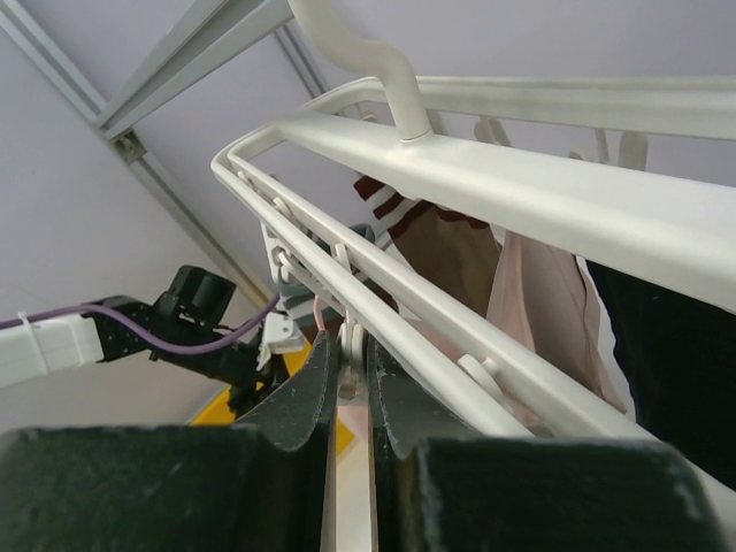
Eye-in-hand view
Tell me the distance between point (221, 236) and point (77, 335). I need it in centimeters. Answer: 34.9cm
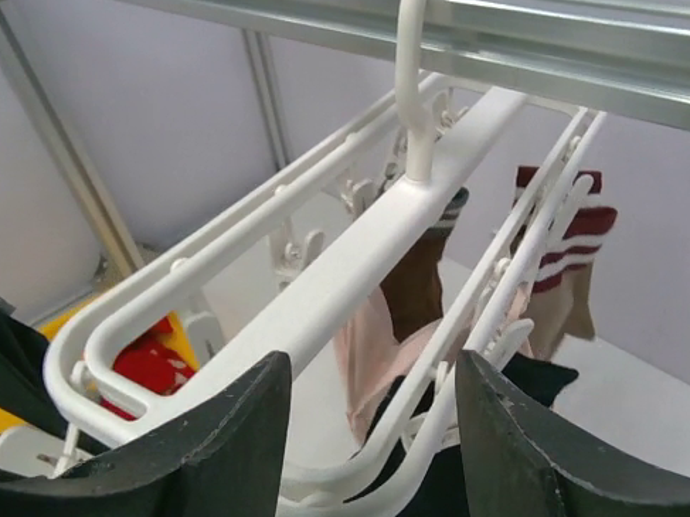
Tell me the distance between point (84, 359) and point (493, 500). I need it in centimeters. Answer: 14.6cm
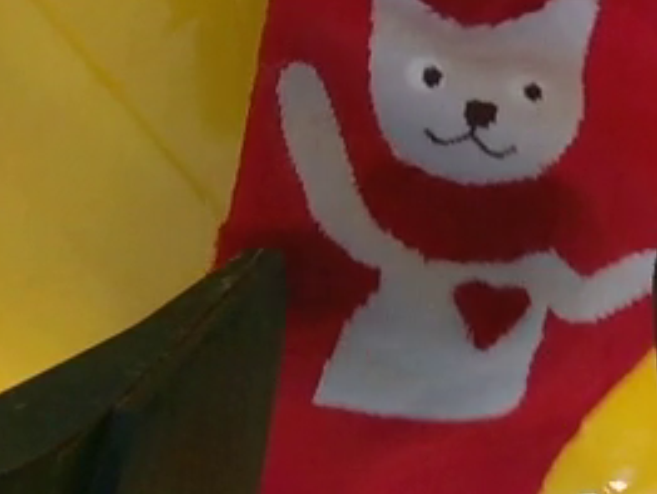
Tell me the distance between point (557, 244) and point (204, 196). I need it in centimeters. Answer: 6.2cm
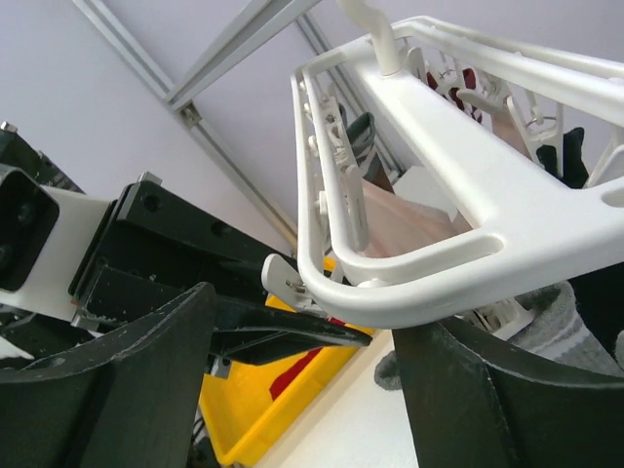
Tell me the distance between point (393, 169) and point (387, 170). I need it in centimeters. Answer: 1.6cm
